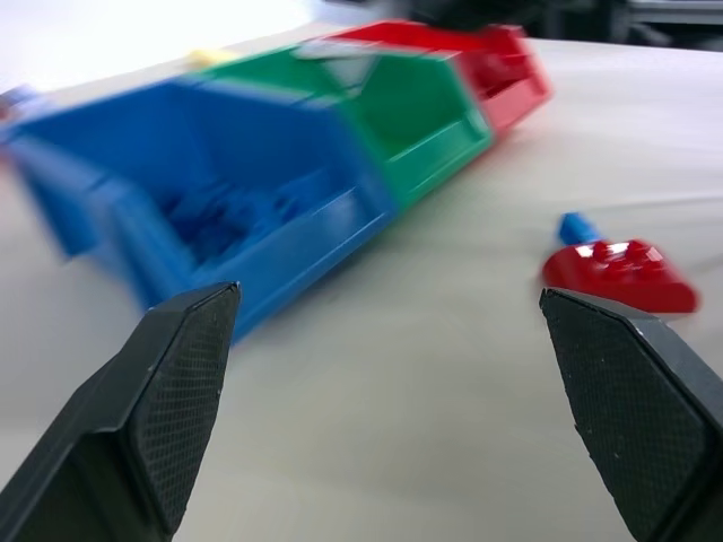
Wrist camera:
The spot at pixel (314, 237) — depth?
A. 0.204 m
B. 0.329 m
A
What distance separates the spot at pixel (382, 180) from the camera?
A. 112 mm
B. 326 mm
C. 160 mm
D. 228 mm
D
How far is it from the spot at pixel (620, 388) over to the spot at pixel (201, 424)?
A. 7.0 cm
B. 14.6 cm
A
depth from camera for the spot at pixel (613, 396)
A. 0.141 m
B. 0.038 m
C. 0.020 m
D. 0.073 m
D
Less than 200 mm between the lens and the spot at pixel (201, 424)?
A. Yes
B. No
A
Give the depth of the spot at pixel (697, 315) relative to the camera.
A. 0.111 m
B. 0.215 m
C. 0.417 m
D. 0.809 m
B
